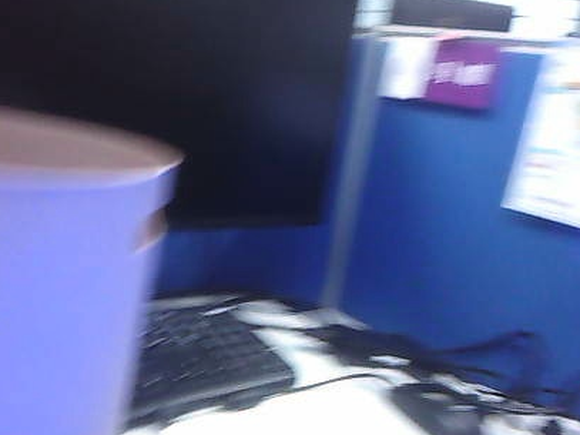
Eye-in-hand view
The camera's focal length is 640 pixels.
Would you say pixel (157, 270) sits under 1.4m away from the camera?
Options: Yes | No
Yes
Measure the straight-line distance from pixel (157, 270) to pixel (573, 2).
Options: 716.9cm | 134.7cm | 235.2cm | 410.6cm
134.7cm
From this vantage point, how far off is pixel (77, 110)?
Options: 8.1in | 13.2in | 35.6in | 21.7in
21.7in
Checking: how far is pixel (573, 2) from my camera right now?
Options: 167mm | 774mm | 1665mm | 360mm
1665mm
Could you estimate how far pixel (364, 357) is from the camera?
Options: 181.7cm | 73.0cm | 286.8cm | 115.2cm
73.0cm
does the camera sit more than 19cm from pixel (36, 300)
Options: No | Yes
Yes
